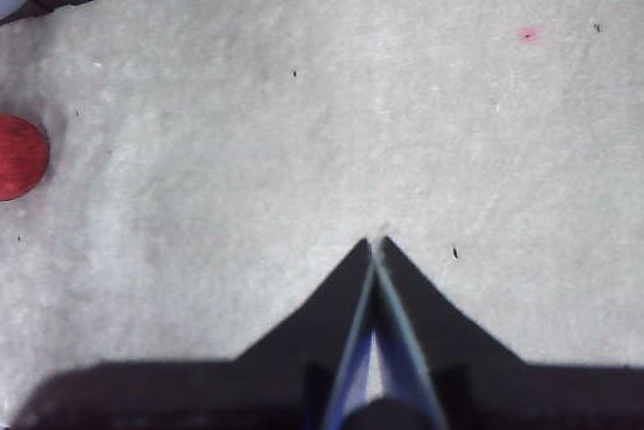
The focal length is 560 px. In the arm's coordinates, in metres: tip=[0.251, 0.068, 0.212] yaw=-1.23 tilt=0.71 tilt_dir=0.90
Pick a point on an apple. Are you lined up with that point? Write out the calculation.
Apple: pixel (3, 159)
Where the gripper would land, going straight down: (526, 263)
Gap right in the picture: about -0.387 m
Gap up in the picture: about 0.075 m
Picture right, in the arm's axes = (cos(yaw), sin(yaw)) = (cos(-1.23), sin(-1.23)) = (0.334, -0.942)
Picture up, in the arm's axes = (-sin(yaw), cos(yaw)) = (0.942, 0.334)
Move = gap right * picture right + gap up * picture up = -0.387 * (0.334, -0.942) + 0.075 * (0.942, 0.334) = (-0.059, 0.390) m
Goal = tip + move = (0.251, 0.068) + (-0.059, 0.390) = (0.192, 0.458) m
Length of the move = sqrt((-0.059)^2 + 0.390^2) = 0.394 m
Lined up (within 0.02 m)? 0.394 >= 0.02, so no
